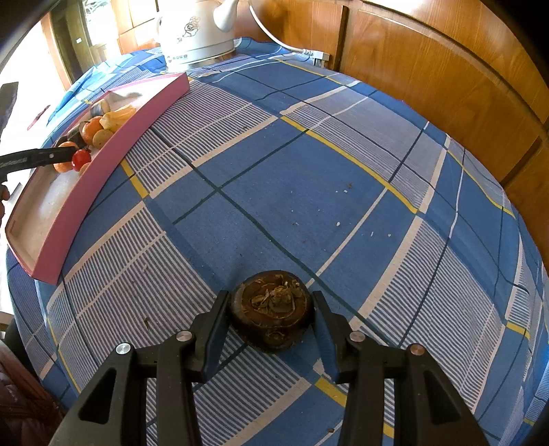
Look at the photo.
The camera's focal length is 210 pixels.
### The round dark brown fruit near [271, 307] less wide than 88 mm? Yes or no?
yes

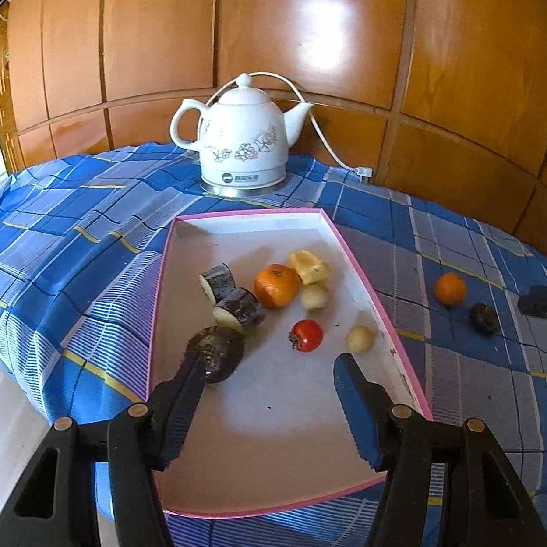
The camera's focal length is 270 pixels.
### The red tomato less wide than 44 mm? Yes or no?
yes

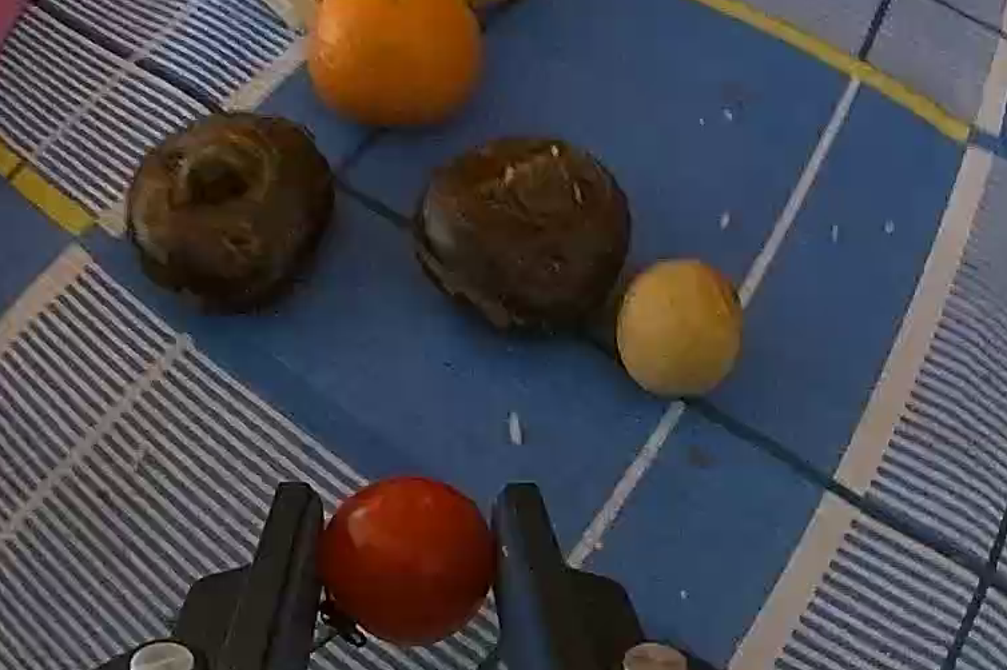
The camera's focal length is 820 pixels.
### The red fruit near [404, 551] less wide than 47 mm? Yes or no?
yes

